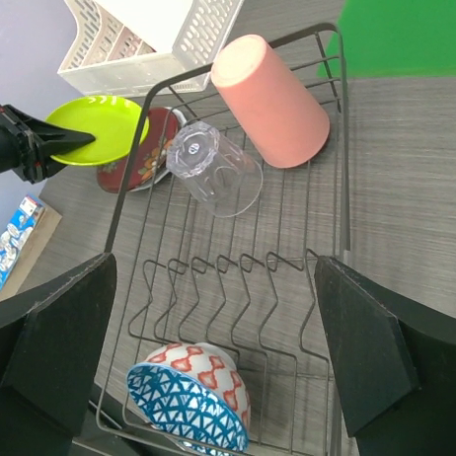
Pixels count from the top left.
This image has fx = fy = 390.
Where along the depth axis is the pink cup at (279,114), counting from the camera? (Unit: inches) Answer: roughly 14.6 in
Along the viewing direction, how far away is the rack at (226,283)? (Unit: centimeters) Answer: roughly 44.7 cm
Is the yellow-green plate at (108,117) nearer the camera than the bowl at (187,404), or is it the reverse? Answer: the bowl
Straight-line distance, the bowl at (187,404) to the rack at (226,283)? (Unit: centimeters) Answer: roughly 14.0 cm
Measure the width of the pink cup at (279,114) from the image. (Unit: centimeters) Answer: roughly 7.0 cm
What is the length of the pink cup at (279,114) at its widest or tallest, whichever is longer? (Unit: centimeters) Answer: roughly 14.2 cm
